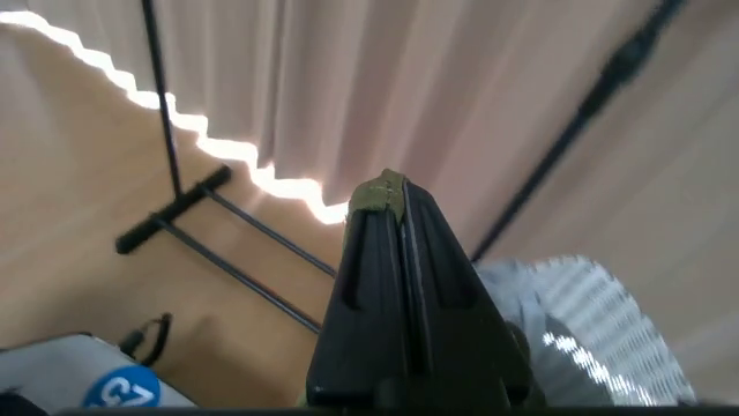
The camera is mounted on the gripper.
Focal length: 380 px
farther from lens, pixel 144,127 or pixel 103,291 - Pixel 144,127
direct distance pixel 715,197–pixel 215,306 - 106.1 cm
pixel 215,306 distance from viewpoint - 85.3 cm
